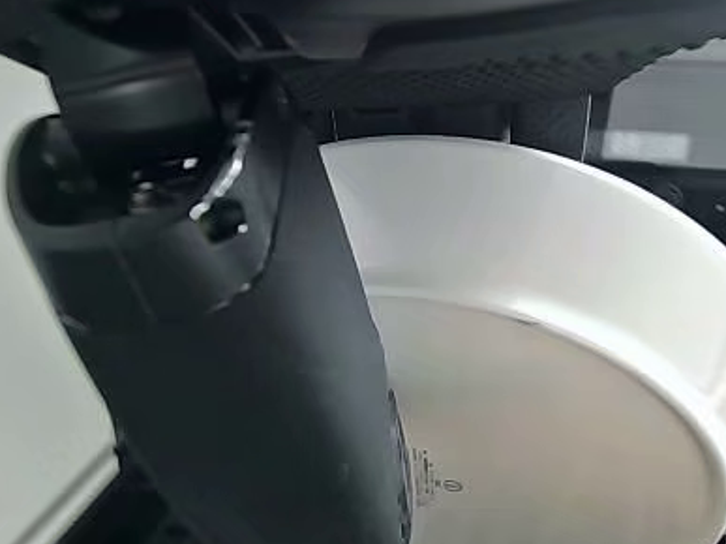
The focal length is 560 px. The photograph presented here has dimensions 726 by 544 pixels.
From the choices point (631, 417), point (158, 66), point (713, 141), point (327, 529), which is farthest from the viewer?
point (713, 141)

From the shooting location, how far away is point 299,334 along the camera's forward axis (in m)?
0.06

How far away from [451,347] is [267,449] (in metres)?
0.06

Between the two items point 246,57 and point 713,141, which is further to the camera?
point 713,141

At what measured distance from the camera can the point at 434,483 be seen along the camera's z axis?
0.459ft

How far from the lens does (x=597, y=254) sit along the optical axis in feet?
0.37

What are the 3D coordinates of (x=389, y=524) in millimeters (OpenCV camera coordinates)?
(4, 35, 80)

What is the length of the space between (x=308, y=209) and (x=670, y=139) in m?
0.24

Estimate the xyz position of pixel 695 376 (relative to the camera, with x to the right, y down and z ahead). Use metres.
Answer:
(0.069, 0.022, 0.115)

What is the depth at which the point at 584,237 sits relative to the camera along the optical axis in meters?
0.11

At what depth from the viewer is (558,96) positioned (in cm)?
7.6

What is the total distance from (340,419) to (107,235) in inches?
1.32

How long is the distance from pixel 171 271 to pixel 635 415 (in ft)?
0.34

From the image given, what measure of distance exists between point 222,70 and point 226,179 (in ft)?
0.04

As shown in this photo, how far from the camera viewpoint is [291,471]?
6.8 cm

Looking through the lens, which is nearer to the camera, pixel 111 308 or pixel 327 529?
pixel 111 308

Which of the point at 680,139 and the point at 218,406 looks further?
the point at 680,139

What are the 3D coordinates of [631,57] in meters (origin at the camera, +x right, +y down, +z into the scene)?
(0.032, -0.025, 0.064)

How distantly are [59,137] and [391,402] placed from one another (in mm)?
54

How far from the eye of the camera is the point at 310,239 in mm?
62

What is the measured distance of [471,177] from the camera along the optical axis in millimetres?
114

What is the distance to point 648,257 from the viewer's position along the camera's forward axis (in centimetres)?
11.6

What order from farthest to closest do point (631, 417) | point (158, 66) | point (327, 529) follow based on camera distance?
point (631, 417) → point (327, 529) → point (158, 66)
